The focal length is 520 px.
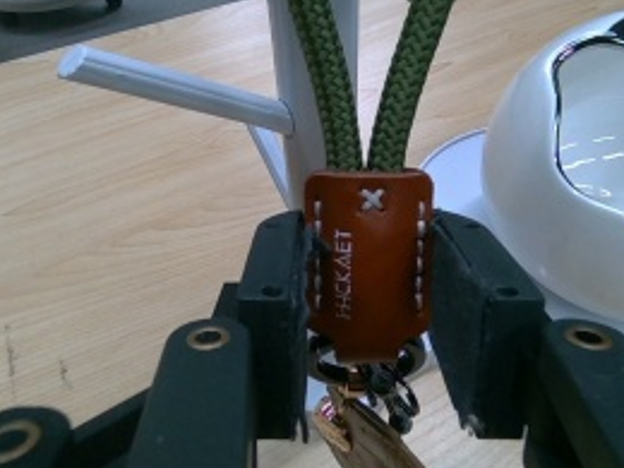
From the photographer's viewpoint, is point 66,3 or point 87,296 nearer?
point 87,296

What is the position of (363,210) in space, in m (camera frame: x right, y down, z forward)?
(0.009, -0.004, 0.095)

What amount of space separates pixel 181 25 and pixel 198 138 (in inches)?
6.66

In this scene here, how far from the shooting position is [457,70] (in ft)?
1.302

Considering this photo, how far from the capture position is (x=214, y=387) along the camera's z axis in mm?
63

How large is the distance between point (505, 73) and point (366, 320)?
354 millimetres

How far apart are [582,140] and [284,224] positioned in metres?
0.215

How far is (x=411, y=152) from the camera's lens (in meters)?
0.329

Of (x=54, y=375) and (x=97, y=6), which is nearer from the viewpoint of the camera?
(x=54, y=375)

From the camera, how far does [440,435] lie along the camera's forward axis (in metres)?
0.210

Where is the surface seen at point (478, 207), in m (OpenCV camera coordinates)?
(0.091, -0.014, 0.282)

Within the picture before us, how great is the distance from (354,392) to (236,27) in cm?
41.2

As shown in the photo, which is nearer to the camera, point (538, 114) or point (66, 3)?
point (538, 114)

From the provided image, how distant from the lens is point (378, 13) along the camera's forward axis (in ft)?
1.519

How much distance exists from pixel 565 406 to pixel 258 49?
0.404 meters

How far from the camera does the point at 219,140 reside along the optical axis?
0.340 metres

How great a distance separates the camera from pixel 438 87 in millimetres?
379

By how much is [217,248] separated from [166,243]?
0.091 ft

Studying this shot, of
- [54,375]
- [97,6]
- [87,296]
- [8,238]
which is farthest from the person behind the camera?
[97,6]

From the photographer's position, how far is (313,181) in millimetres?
99

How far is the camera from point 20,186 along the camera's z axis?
312mm

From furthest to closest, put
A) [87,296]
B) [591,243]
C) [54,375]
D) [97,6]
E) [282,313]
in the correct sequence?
1. [97,6]
2. [87,296]
3. [54,375]
4. [591,243]
5. [282,313]

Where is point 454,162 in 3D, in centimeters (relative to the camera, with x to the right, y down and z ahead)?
(8.6, -4.4, 31.4)
